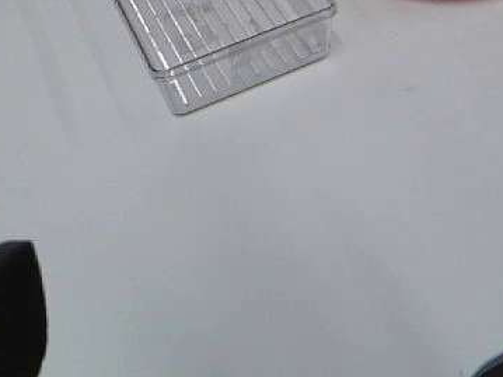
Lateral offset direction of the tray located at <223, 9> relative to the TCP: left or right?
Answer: left
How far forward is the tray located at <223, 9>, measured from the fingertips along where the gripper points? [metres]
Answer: 0.429 m
